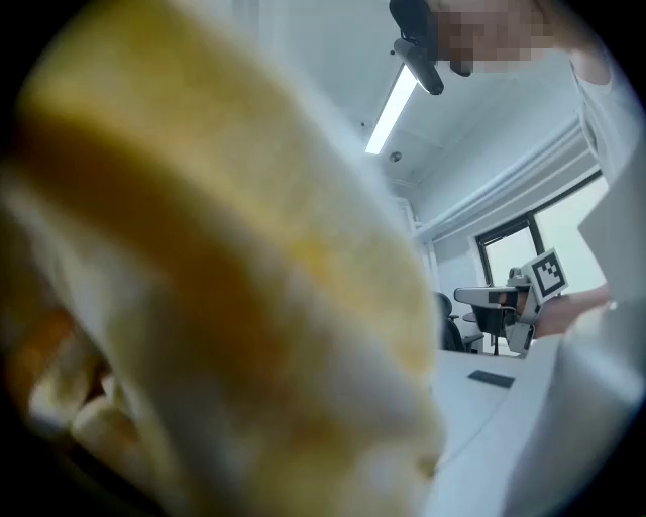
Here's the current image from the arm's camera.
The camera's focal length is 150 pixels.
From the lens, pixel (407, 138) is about 1.925 m away.
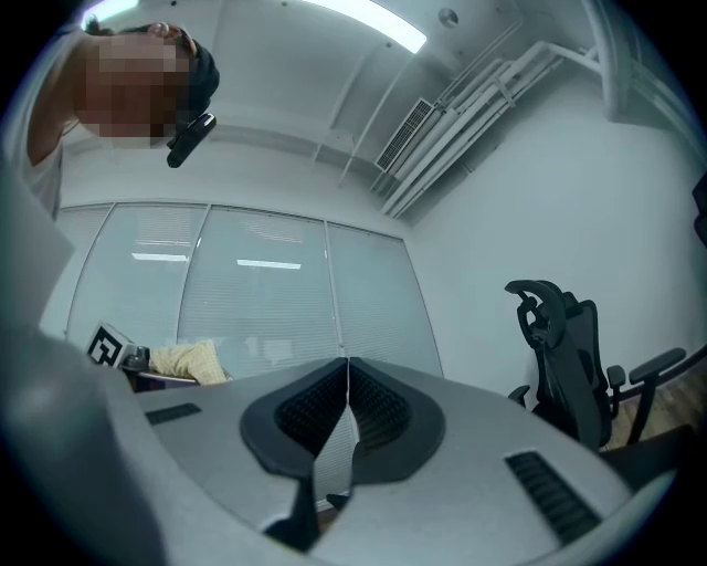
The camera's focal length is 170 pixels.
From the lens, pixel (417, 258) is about 2.153 m away.
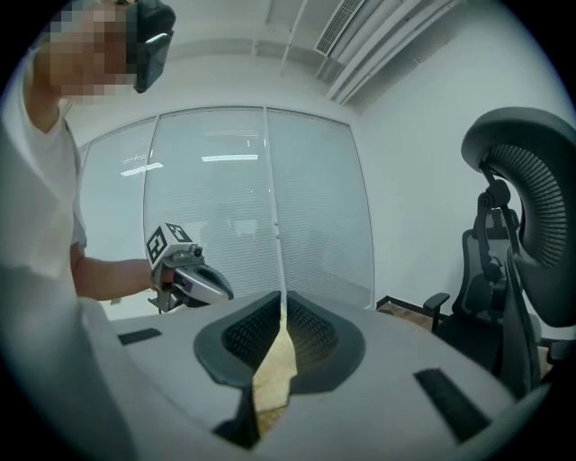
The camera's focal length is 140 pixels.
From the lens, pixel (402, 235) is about 1.179 m away.
